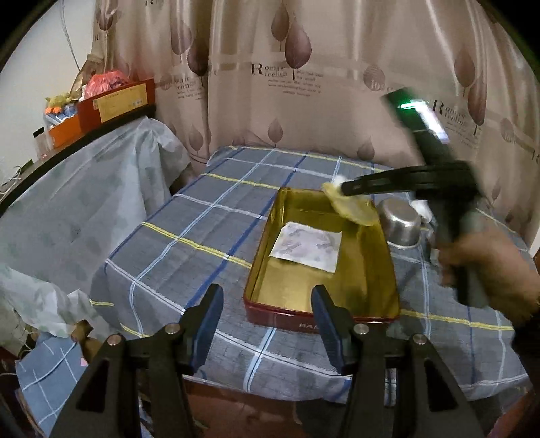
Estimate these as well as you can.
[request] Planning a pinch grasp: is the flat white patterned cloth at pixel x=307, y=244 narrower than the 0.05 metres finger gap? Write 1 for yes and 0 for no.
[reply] 0
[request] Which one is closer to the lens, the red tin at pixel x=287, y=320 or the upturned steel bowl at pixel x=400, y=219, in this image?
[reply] The red tin.
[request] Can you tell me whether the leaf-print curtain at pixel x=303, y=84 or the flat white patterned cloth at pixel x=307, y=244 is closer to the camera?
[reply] The flat white patterned cloth.
